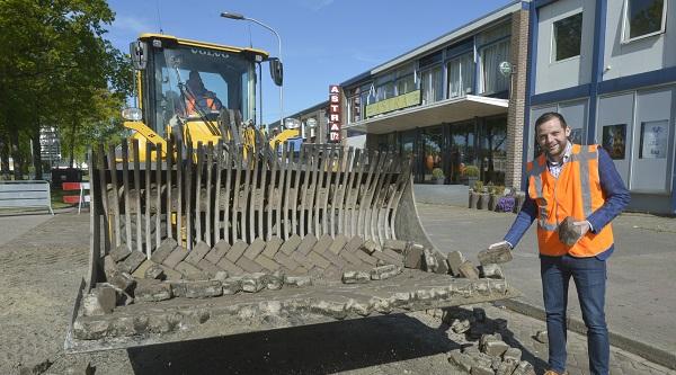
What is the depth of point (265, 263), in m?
3.700
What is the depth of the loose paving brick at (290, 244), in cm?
392.3
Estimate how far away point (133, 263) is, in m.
3.372
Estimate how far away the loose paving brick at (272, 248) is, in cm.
384.7
